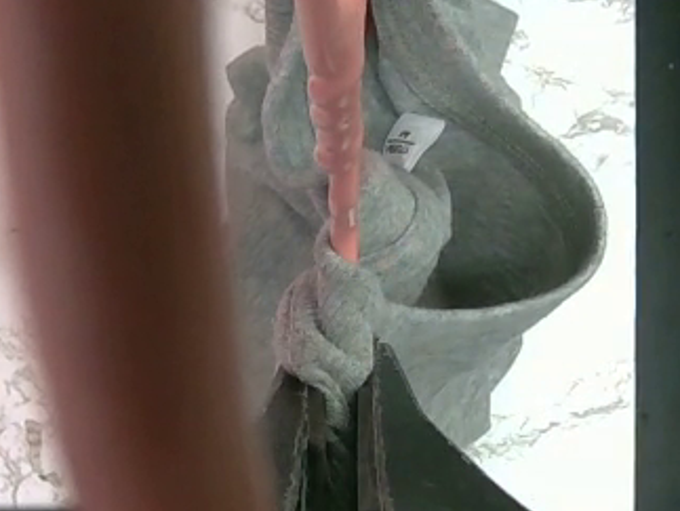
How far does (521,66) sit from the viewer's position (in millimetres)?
440

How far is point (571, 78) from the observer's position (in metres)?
0.43

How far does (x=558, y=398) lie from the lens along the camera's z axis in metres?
0.39

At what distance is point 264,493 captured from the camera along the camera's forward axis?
8.3 centimetres

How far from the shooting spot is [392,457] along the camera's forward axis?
0.09 metres

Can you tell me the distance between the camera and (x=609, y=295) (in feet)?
1.31

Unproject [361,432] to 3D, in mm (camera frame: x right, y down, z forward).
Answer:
(3, 22, 104)

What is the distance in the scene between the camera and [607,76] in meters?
0.43

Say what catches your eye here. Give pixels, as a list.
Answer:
- white label (407, 139)
- pale pink hanger (348, 70)

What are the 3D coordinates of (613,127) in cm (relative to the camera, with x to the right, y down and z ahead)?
(14.1, -6.6, 42.3)

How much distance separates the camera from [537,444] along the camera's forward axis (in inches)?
15.19
